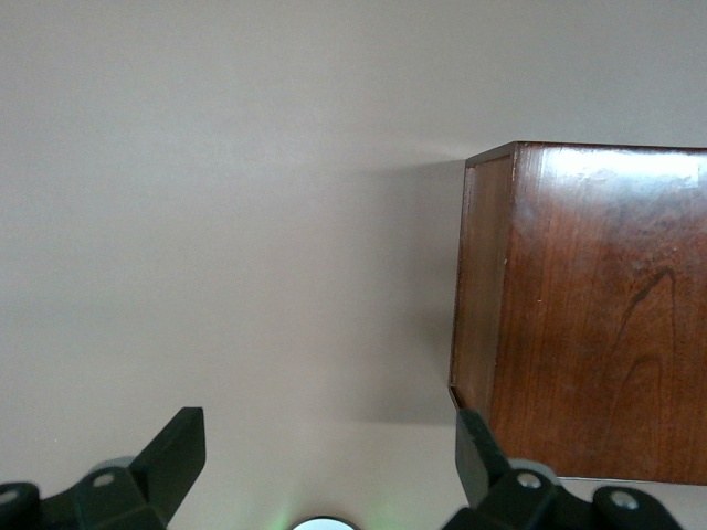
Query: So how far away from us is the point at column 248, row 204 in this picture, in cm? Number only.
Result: 62.2
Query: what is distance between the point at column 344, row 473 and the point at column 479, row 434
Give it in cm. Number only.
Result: 62.7
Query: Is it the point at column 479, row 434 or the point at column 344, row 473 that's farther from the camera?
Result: point at column 344, row 473
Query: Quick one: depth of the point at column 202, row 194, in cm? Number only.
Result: 62.1
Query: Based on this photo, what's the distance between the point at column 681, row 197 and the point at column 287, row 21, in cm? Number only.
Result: 51.4
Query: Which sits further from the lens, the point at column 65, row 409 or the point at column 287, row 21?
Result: point at column 65, row 409
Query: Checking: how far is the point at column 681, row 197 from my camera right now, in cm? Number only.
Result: 39.9
